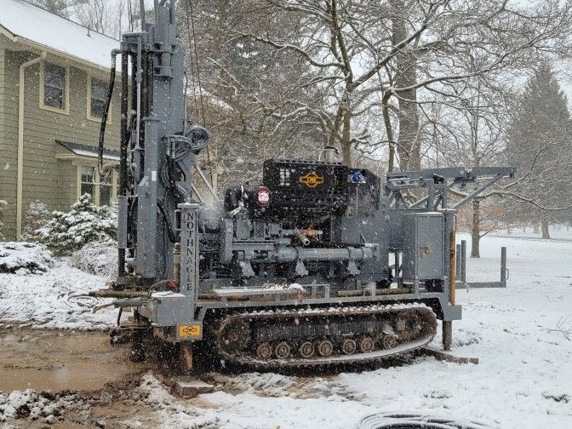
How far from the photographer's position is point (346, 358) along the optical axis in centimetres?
768

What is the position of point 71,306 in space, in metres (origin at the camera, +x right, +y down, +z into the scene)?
(-4.11, 1.75, 11.76)

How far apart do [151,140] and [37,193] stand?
35.6 feet

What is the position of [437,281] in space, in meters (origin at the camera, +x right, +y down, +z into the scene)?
(2.20, 0.97, 8.98)

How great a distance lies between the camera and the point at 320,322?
7738 mm

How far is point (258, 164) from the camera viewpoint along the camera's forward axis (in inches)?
648

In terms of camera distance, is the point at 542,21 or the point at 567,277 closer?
the point at 542,21

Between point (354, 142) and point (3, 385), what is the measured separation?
10.6 metres

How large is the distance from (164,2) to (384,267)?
4.76 meters

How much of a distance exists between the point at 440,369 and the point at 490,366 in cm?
72

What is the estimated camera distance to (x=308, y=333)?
25.1 feet

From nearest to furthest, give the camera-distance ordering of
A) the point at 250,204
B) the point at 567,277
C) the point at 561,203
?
the point at 250,204 < the point at 567,277 < the point at 561,203

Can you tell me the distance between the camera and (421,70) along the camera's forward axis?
567 inches

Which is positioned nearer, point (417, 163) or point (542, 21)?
point (542, 21)

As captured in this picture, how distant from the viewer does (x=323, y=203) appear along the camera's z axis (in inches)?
319

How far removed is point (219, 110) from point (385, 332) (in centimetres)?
889

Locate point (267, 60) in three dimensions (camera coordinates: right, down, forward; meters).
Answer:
(-0.45, -3.81, 15.18)

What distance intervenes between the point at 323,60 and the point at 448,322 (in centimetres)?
852

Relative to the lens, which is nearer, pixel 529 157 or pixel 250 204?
pixel 250 204

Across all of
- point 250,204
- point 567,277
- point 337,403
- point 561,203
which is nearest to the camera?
point 337,403

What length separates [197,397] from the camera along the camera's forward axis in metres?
6.48

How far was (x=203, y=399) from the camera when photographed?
6424 millimetres

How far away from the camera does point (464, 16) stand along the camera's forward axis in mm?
13754
